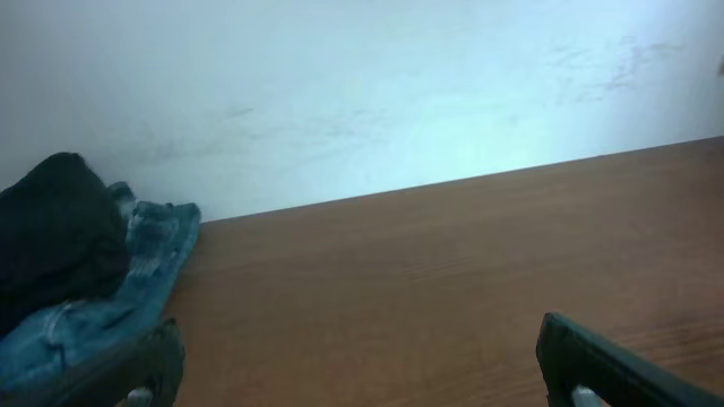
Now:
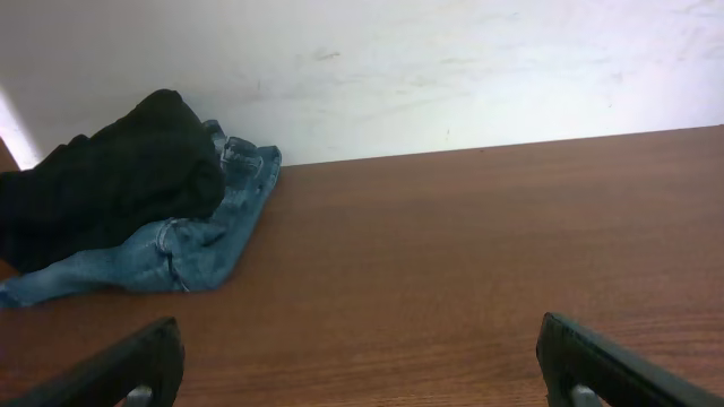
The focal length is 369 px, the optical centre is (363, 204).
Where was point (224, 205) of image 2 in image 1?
[131, 277]
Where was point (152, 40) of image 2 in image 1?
[44, 102]
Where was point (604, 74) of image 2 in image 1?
[501, 117]
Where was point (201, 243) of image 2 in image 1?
[102, 326]
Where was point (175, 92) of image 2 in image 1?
[76, 154]
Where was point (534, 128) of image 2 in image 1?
[446, 168]
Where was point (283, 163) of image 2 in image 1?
[203, 219]
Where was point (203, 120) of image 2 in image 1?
[108, 184]
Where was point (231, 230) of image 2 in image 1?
[140, 304]
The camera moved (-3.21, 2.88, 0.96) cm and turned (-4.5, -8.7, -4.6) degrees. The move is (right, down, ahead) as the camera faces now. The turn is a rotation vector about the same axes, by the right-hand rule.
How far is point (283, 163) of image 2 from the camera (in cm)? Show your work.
In image 1: (203, 219)
Lens distortion: small
Without the rotation = (203, 219) rotated by (4.5, 8.7, 4.6) degrees = (266, 180)
Disparity in x = 266 - 283 = -17 px
Pixels from centre = 266 - 363 = -97 px
Depth = (focal length * move right - pixels from centre * move ahead) / disparity = (369 * (-3.21) - (-97) * 0.96) / (-17) = (-1184.49 - (-93.12)) / (-17) = -1091.37 / (-17) = 64.2 cm
